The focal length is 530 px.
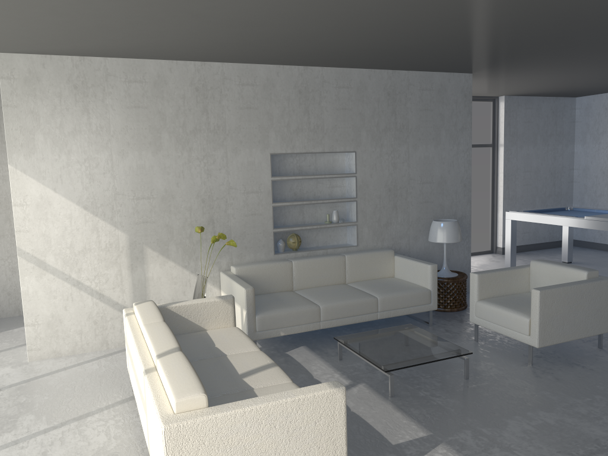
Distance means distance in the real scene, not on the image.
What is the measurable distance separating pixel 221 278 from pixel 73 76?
2.12 m

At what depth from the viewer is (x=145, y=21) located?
3349mm

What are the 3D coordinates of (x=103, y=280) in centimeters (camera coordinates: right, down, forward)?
(-174, 46, 456)

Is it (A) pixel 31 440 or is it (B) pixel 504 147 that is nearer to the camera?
(A) pixel 31 440

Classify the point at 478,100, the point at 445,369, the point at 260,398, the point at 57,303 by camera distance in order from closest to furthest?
the point at 260,398
the point at 445,369
the point at 57,303
the point at 478,100

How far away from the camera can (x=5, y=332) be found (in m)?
5.21

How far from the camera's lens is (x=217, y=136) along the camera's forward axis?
15.8 feet

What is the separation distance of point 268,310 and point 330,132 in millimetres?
1958

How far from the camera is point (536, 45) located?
4.47 meters

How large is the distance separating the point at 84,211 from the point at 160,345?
2154 millimetres

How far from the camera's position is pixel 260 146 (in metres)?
5.00

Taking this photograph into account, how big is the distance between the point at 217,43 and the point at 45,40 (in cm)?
121

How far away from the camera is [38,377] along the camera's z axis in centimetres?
405

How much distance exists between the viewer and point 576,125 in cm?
880

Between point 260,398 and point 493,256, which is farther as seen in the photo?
point 493,256

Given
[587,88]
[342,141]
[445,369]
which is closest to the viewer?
[445,369]

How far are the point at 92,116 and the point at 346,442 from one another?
134 inches

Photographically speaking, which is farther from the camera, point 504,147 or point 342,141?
point 504,147

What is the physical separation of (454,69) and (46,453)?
498 centimetres

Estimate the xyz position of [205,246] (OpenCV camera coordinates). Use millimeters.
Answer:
(-917, 168, 4885)

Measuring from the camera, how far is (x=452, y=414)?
3267 millimetres

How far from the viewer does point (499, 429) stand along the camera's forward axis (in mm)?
3066

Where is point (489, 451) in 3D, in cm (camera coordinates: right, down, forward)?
(100, 121, 284)
